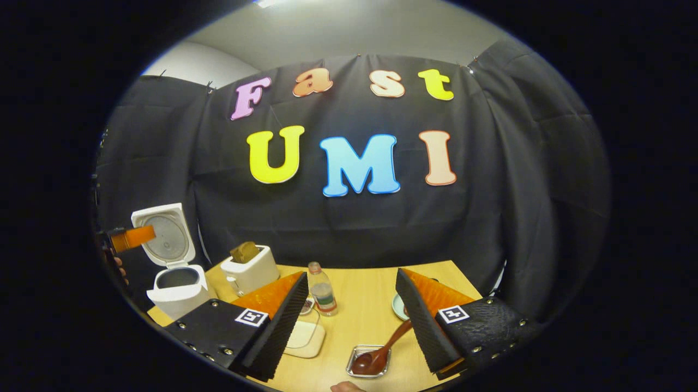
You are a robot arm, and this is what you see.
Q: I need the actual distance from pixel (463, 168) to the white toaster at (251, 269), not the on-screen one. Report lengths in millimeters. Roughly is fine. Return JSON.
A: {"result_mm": 1014}
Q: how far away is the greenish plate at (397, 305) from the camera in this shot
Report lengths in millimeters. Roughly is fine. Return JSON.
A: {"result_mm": 421}
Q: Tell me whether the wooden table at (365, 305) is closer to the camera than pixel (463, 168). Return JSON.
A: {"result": true}
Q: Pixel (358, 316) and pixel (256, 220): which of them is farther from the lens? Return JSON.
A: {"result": "pixel (256, 220)"}
